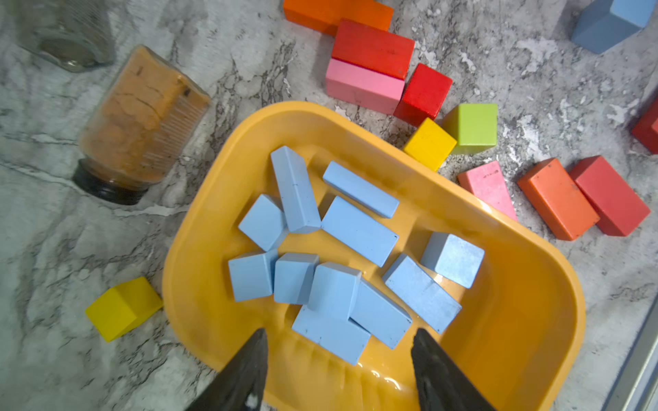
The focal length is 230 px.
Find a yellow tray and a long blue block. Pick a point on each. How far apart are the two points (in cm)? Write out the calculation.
Yellow tray: pixel (512, 338), depth ~ 16.1 cm
Long blue block: pixel (405, 277), depth ~ 18.3 cm
Gap across the image ~ 7.6 cm
Depth gap = 18.3 - 16.1 = 2.2 cm
Distance = sqrt(gap across the image**2 + depth gap**2) = sqrt(7.6**2 + 2.2**2) = 7.9 cm
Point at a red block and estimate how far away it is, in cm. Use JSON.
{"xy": [597, 182], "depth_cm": 18.5}
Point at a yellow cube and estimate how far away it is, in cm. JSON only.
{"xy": [131, 301], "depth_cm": 17.9}
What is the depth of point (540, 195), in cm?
18.5
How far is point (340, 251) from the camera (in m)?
0.198
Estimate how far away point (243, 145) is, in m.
0.144
